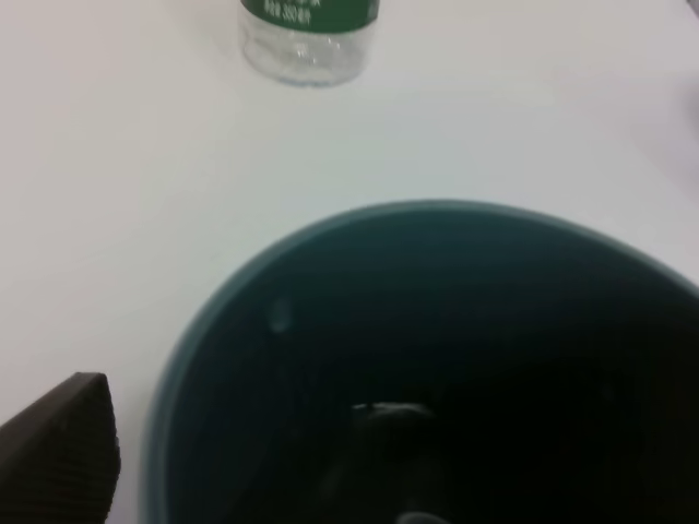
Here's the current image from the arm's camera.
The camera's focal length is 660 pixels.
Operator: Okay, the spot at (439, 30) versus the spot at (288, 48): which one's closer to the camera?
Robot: The spot at (288, 48).
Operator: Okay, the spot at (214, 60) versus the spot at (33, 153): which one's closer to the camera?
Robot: The spot at (33, 153).
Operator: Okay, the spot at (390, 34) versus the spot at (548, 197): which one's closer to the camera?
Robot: The spot at (548, 197).
